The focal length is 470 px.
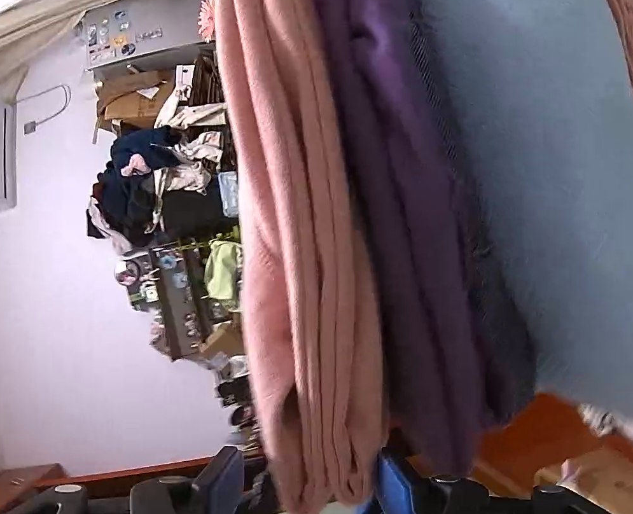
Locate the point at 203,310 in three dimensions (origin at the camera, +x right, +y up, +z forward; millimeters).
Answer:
(-574, -265, 2356)

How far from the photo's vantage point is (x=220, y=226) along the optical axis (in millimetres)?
2262

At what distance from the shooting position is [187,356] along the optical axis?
2.402m

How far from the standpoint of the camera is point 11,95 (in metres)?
2.640

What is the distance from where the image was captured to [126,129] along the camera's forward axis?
2309 mm

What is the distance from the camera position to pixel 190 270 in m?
2.375

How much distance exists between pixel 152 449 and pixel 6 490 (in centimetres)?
91.8

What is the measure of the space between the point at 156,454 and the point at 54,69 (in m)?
2.615

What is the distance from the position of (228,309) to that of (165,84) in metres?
1.239

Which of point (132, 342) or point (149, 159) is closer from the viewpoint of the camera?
point (149, 159)

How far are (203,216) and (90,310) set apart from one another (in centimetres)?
96.3

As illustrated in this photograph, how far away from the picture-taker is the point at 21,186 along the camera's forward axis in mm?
2597

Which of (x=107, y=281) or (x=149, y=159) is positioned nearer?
(x=149, y=159)

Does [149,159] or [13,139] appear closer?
[149,159]

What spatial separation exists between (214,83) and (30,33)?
1.163 meters

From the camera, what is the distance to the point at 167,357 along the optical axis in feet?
8.243

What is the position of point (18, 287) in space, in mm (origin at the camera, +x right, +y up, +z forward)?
(-1852, -108, 2525)

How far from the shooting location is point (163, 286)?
7.937ft

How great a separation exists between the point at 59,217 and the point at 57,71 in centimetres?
105.7

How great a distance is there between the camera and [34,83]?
2676 millimetres

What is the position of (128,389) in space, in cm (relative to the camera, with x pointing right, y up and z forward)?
(-109.0, -73.2, 249.1)
